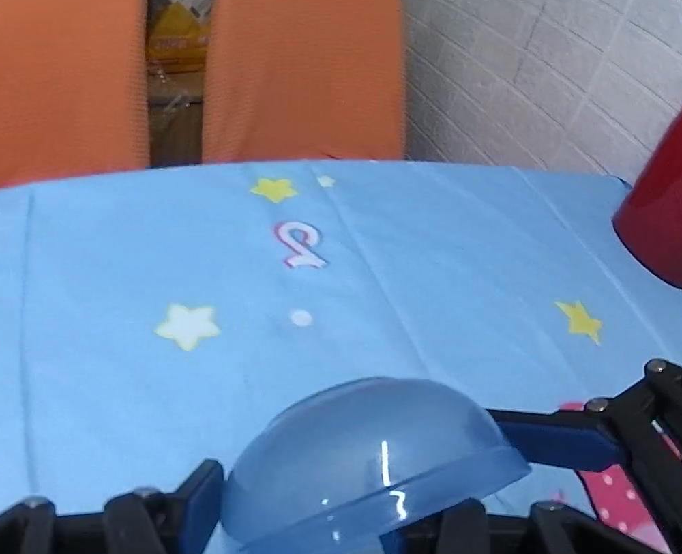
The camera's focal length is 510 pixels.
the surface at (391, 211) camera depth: 0.444 metres
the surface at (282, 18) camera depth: 0.784 metres
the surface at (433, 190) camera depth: 0.491 metres
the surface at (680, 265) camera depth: 0.490 metres
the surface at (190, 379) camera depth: 0.276 metres
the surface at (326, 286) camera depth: 0.357 metres
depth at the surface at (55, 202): 0.359 metres
